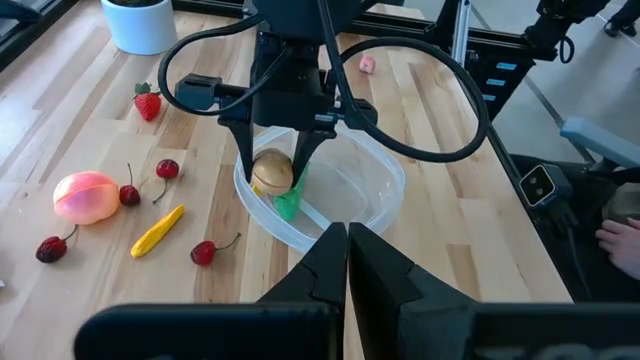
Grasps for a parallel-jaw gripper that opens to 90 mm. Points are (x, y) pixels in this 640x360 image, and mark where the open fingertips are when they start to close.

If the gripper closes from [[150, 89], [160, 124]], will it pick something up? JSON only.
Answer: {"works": true}

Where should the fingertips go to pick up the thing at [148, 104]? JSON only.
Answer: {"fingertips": [[129, 108], [170, 106]]}

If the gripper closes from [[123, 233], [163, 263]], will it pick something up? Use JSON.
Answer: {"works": true}

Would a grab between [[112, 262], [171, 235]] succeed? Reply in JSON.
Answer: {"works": false, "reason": "slips"}

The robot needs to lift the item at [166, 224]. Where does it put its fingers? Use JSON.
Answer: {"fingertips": [[148, 224], [173, 240]]}

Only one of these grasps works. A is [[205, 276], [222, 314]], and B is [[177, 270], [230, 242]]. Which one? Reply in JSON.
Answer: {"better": "B", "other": "misses"}

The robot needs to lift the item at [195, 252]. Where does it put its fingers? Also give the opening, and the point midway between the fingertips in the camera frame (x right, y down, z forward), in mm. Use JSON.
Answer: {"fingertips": [[197, 240], [212, 272]], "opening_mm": 41, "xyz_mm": [-118, 73, 324]}

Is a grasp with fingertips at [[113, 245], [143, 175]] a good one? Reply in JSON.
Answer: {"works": false, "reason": "slips"}

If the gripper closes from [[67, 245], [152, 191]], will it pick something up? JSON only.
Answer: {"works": false, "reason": "misses"}

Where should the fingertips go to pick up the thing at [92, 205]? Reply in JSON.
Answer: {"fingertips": [[49, 228], [133, 176]]}

